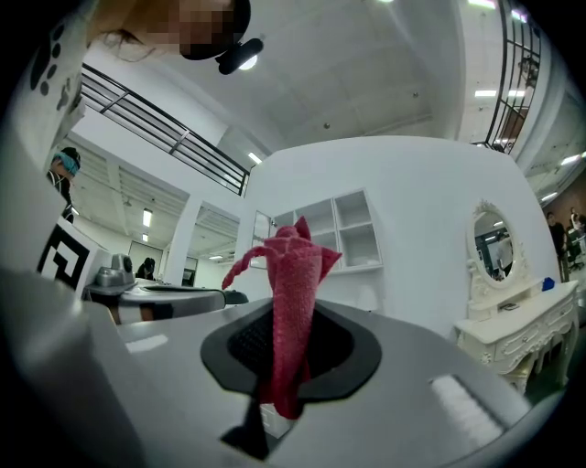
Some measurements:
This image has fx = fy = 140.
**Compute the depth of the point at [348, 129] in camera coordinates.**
3.66 m

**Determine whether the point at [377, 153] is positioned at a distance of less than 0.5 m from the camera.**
no

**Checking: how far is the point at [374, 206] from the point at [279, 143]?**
4.19 m

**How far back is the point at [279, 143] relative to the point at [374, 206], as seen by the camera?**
2.96 m

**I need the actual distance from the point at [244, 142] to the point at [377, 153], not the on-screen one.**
3.79 m

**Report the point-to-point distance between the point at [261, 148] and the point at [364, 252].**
4.25 m

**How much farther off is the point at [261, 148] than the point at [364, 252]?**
2.80 m

